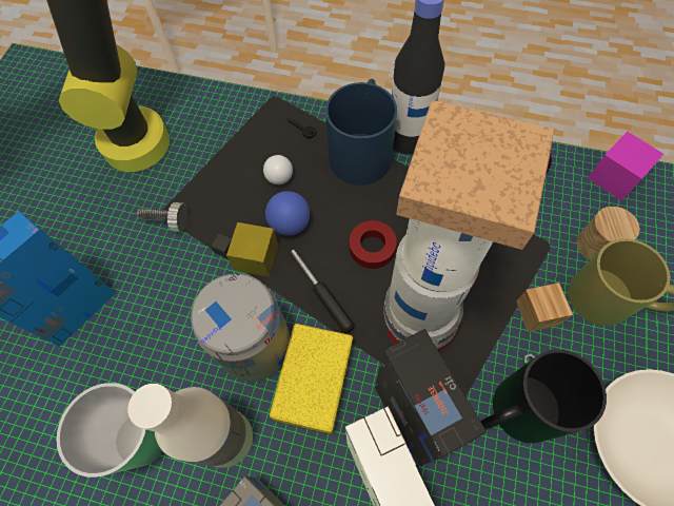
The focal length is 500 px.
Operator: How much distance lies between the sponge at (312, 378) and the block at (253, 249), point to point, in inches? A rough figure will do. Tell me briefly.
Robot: 7 inches or so.
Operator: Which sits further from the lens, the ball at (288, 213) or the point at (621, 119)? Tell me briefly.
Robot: The point at (621, 119), by depth.
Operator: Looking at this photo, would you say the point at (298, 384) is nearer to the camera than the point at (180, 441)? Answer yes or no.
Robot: no
